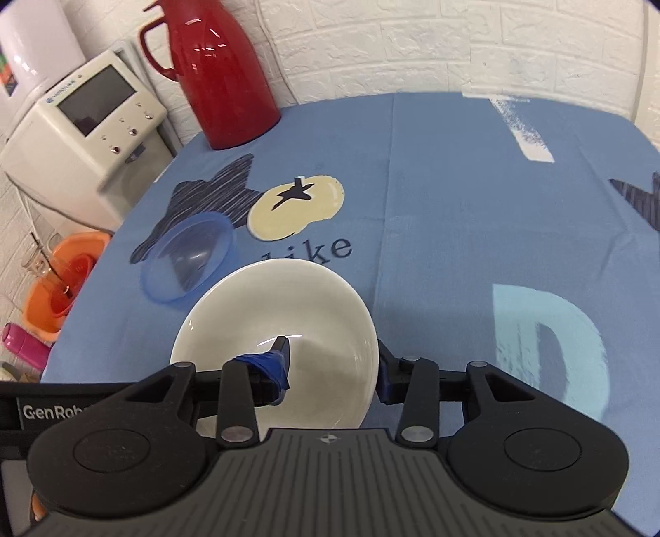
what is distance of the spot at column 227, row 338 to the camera 17.1 cm
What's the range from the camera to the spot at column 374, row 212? 28.6 cm
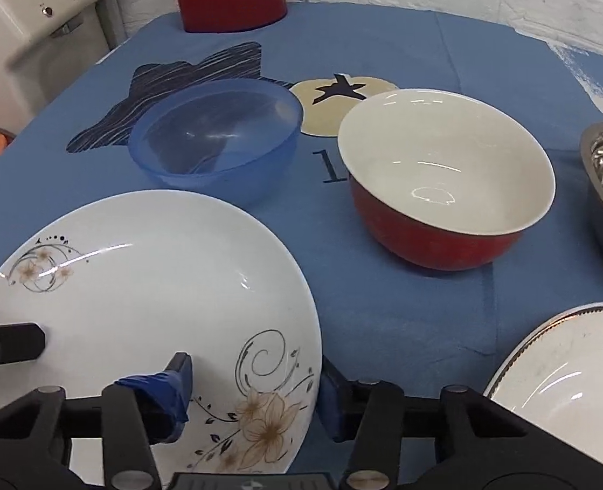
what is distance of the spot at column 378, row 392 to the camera 9.1 cm
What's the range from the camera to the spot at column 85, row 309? 16.4 cm
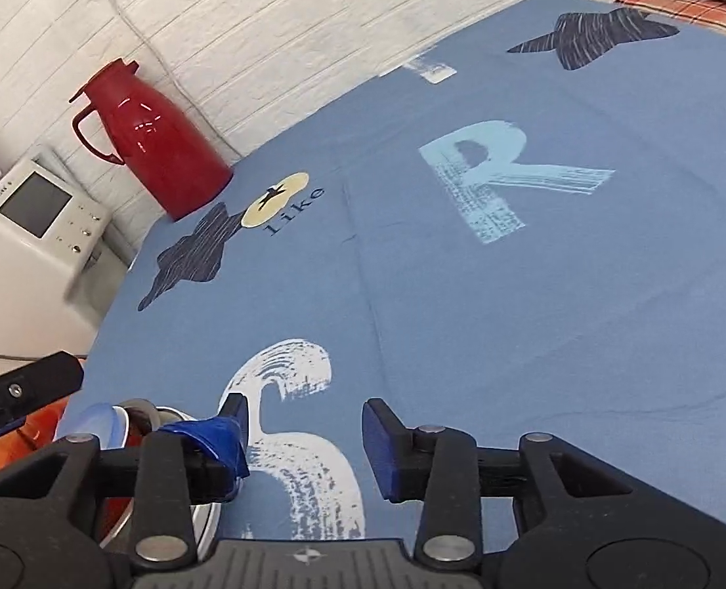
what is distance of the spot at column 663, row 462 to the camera 17.9 cm
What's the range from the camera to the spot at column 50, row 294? 71.6 cm
